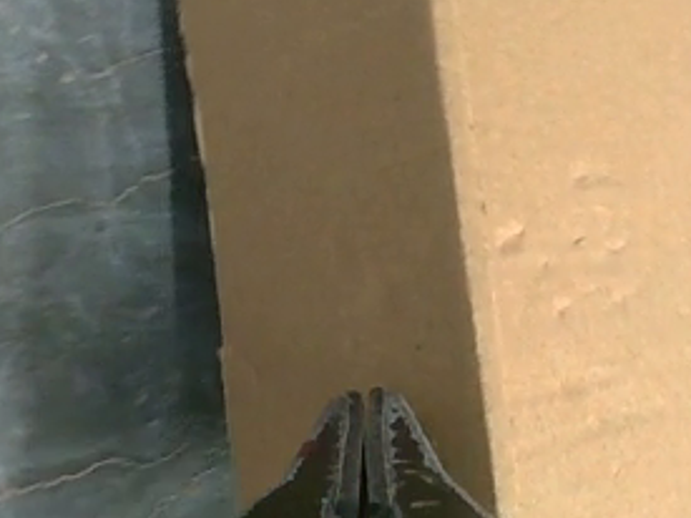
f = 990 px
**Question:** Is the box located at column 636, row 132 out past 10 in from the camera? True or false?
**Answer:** False

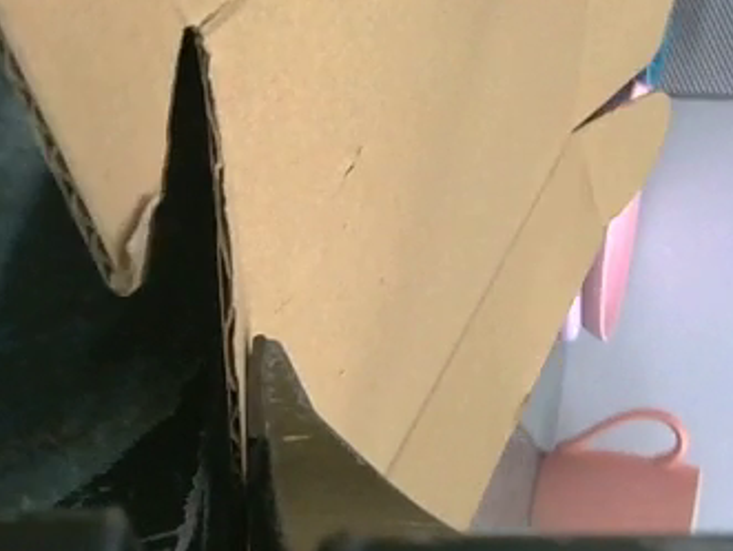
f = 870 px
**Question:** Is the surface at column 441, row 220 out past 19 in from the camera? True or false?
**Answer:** False

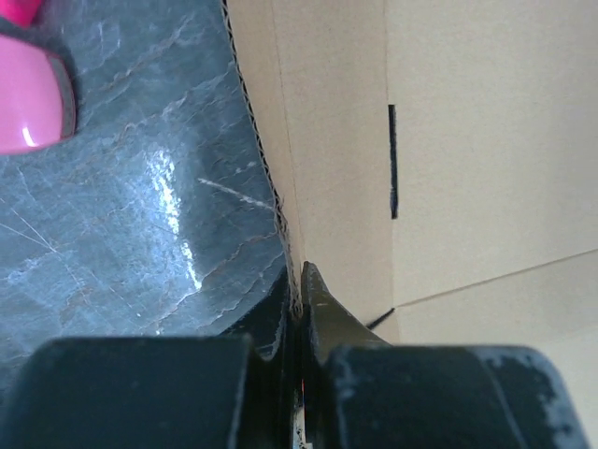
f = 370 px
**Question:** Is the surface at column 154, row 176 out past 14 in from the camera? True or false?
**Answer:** False

